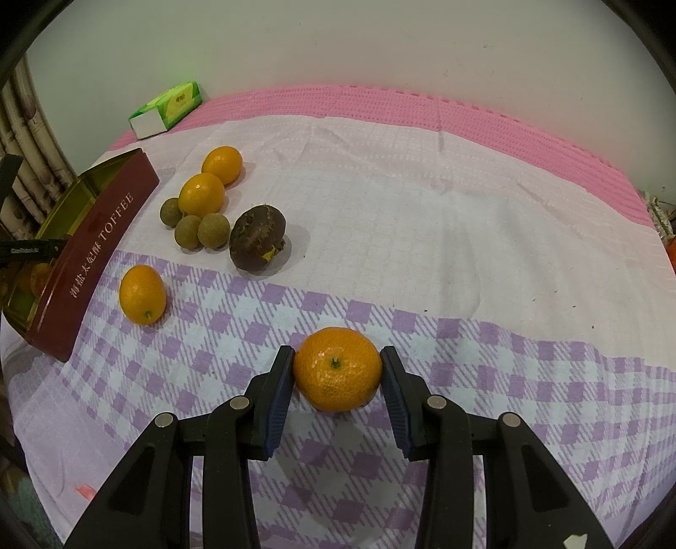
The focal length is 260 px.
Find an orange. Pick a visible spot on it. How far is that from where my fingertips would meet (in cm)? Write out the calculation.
Where the fingertips would meet: at (338, 358), depth ≈ 12.9 cm
Orange: at (336, 365), depth ≈ 9.9 cm
Ahead = object depth - fingertip depth = 9.9 - 12.9 = -3.0 cm
Right of the fingertips ≈ -0.1 cm
Down from the fingertips ≈ -0.6 cm
Total distance = sqrt(ahead^2 + right^2 + down^2) = sqrt((-3.0)^2 + (-0.1)^2 + (-0.6)^2) = 3.1 cm
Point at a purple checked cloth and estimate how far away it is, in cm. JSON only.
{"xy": [336, 485], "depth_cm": 9.7}
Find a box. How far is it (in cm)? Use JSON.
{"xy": [160, 113], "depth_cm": 30.4}
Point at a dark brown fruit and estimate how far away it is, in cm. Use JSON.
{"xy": [257, 237], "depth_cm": 13.8}
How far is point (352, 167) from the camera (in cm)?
21.4
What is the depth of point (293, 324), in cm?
14.1
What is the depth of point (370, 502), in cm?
9.1
